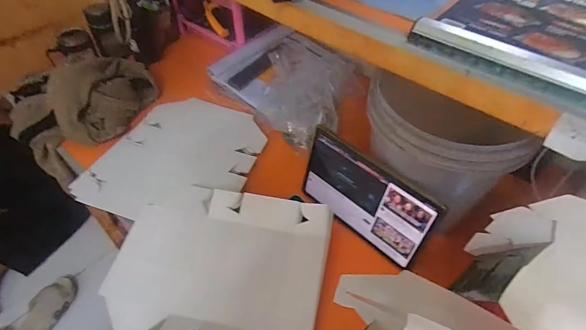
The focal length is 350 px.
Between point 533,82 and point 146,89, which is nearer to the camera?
point 533,82

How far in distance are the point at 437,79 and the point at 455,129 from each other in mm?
203

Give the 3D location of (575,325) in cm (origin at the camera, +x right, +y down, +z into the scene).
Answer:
(37.7, 21.4, 47.0)

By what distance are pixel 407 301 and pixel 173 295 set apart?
37.5 centimetres

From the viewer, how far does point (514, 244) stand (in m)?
0.472

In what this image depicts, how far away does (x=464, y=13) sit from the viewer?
1.624ft

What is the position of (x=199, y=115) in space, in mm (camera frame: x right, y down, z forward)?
(-223, -117, 838)

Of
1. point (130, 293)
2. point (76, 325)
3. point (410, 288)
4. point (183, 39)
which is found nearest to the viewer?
point (410, 288)

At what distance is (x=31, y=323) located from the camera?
50.82 inches

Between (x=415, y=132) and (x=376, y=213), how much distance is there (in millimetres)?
184

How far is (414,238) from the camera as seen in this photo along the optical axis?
1.860 feet

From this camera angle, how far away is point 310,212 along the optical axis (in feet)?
2.120

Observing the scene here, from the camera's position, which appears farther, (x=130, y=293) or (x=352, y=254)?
(x=352, y=254)

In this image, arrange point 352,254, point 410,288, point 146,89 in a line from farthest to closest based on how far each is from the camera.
point 146,89
point 352,254
point 410,288

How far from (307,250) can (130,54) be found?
2.492 ft

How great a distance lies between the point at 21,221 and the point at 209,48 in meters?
1.047

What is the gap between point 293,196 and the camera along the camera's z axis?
710 mm

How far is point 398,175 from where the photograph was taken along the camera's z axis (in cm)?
54.8

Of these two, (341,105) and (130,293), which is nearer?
(130,293)

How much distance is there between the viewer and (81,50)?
922 millimetres

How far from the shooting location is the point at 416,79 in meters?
0.465

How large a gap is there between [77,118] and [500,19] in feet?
2.622

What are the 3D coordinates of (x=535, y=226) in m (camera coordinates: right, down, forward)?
(0.300, 0.075, 0.437)
